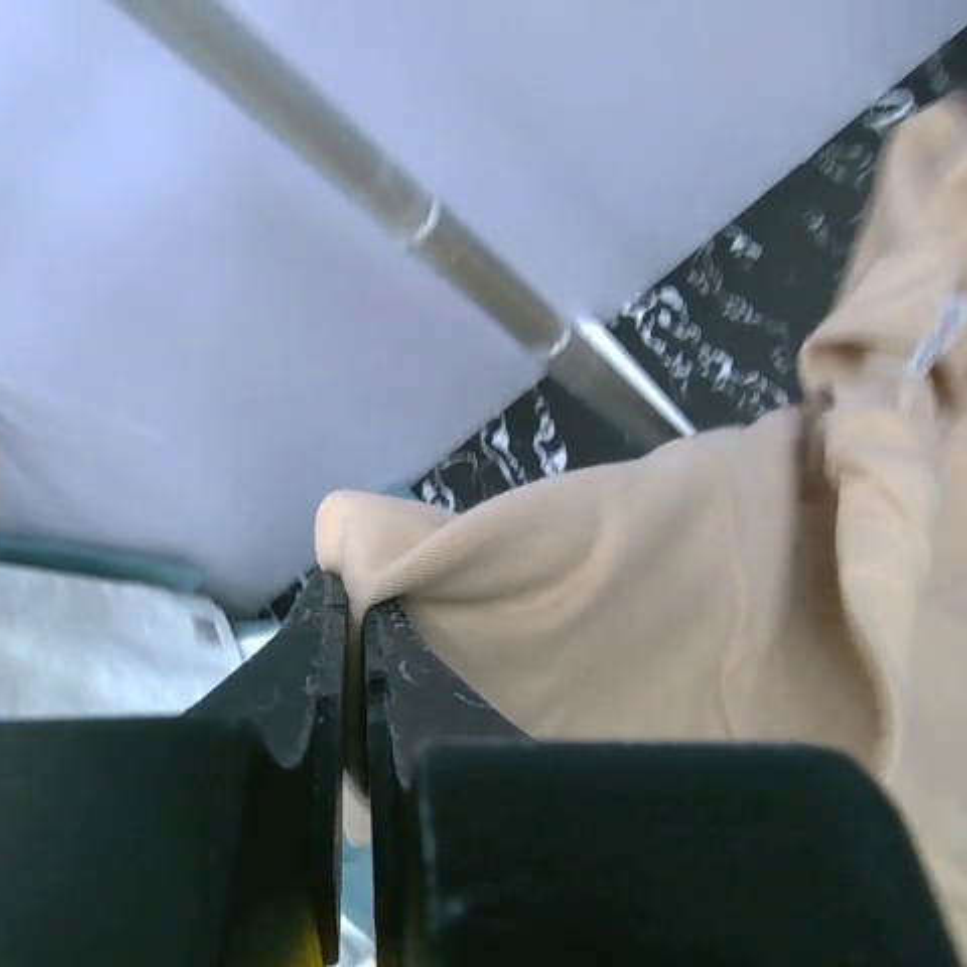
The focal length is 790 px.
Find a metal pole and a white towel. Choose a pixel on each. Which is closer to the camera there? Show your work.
Metal pole: at (230, 55), depth ≈ 22.4 cm
White towel: at (73, 645), depth ≈ 56.6 cm
Comparison: 22.4 < 56.6
Closer to the camera: metal pole
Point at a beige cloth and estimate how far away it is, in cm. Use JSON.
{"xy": [561, 613], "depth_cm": 15.9}
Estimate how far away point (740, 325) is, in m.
0.588
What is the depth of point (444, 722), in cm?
8.0
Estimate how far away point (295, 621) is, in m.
0.114
